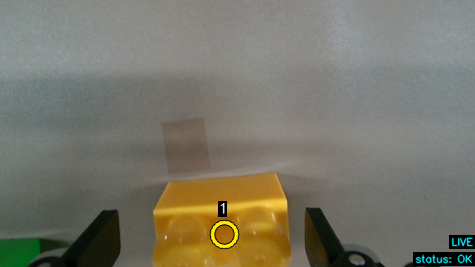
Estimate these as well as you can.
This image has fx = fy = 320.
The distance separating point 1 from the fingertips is 2 centimetres.
